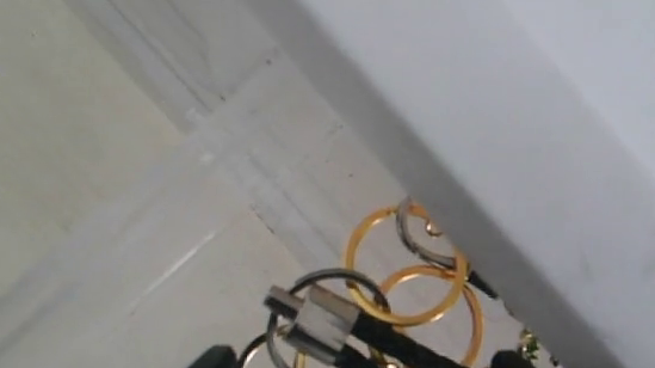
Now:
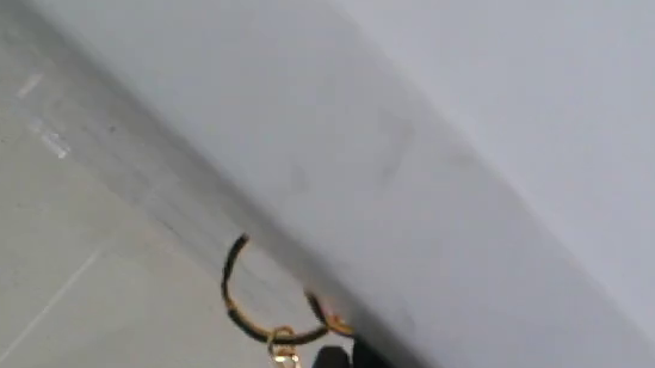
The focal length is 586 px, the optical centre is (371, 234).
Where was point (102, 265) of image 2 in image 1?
[259, 303]
